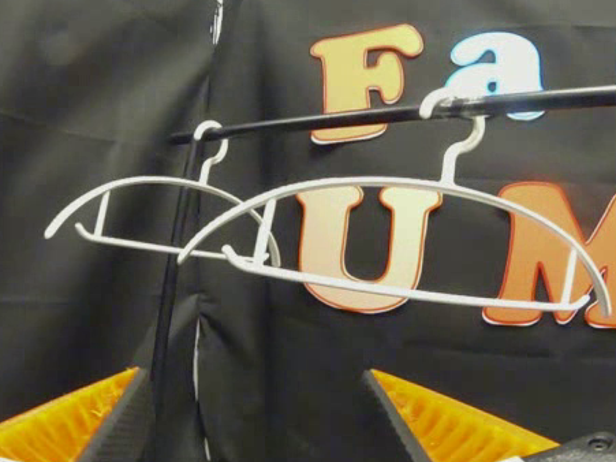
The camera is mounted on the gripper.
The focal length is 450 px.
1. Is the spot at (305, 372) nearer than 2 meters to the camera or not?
Yes.
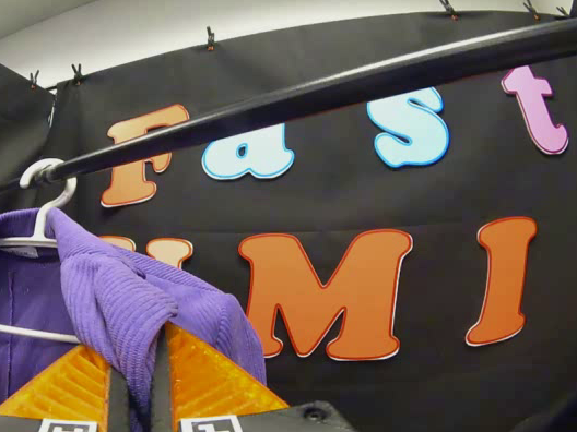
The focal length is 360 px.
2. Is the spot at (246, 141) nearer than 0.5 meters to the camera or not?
No.
